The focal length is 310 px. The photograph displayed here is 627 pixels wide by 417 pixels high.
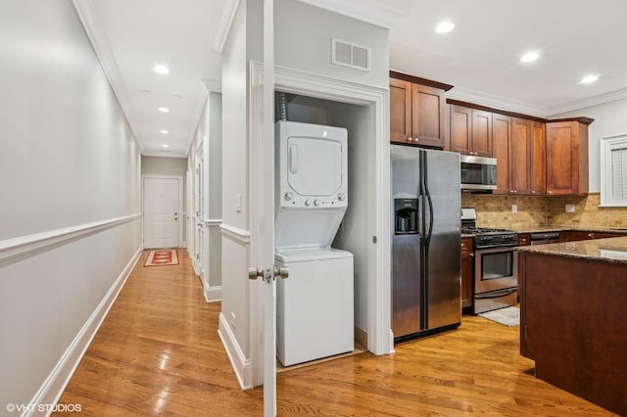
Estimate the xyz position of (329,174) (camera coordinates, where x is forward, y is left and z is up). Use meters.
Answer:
(2.49, -0.13, 0.27)

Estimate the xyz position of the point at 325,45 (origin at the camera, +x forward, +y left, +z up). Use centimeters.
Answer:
(228, -9, 120)

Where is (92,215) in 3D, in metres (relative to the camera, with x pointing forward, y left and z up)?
(2.82, 2.01, -0.07)

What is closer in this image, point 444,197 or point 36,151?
point 36,151

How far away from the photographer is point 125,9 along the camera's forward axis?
2344 mm

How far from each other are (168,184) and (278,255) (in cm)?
752

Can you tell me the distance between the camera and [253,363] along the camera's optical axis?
2023 millimetres

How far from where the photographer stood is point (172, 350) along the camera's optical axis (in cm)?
255

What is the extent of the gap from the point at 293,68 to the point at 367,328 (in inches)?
82.9

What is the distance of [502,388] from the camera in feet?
6.66

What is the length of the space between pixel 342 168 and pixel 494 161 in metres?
2.50

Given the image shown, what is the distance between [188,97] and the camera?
4.24m

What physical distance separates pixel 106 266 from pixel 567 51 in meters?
5.36

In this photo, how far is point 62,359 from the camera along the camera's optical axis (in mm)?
2014

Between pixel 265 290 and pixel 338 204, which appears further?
pixel 338 204

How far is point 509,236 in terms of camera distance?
3646mm

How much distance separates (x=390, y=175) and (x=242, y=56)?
1.44m

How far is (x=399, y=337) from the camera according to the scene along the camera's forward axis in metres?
2.69

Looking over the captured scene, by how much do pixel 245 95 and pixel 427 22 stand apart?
1.70 metres

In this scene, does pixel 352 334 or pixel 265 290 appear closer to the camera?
pixel 265 290

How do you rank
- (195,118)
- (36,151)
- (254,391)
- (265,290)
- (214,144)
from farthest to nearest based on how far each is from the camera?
(195,118), (214,144), (254,391), (36,151), (265,290)

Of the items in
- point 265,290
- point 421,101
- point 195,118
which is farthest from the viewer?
point 195,118

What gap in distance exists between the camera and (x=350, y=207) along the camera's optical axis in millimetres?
2824
